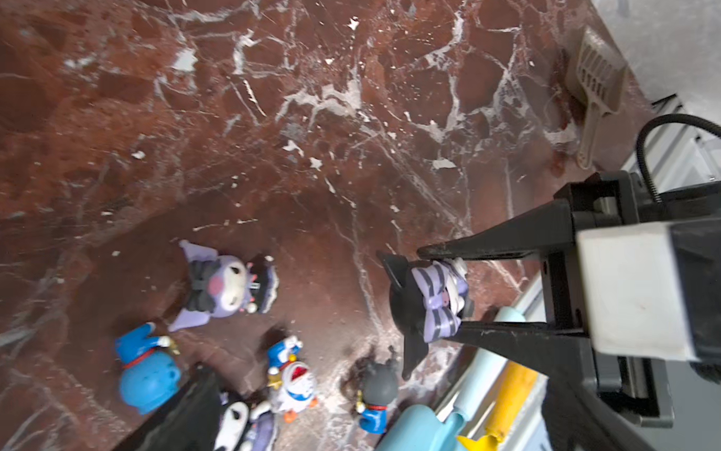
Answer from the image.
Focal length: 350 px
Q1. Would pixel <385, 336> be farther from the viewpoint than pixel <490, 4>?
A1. no

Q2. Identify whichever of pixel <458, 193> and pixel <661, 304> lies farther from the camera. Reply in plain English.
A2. pixel <458, 193>

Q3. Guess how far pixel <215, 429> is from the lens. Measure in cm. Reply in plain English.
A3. 10.1 cm.

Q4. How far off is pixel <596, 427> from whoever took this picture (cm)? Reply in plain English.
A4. Roughly 7.2 cm from the viewpoint.

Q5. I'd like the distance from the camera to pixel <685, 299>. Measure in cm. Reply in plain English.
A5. It's 8.0 cm away.

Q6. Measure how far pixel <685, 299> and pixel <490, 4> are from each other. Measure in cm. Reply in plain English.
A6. I'd say 44.0 cm.

